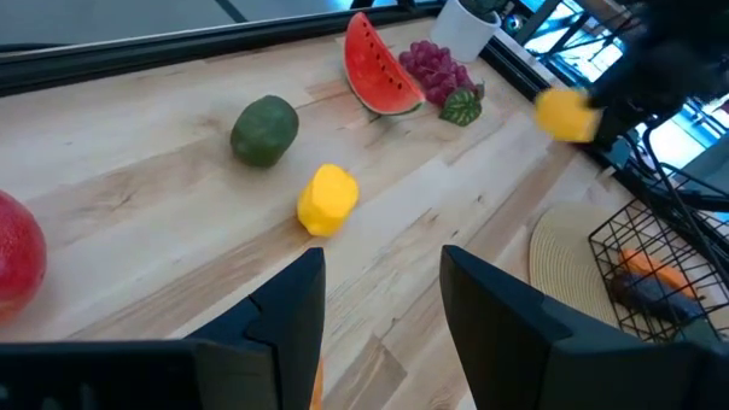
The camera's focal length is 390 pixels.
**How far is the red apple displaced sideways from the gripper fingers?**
Left: 18.0 cm

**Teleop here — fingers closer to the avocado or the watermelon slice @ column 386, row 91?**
The avocado

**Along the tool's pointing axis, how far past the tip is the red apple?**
7.3 cm

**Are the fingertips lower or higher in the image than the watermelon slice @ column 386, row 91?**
Lower

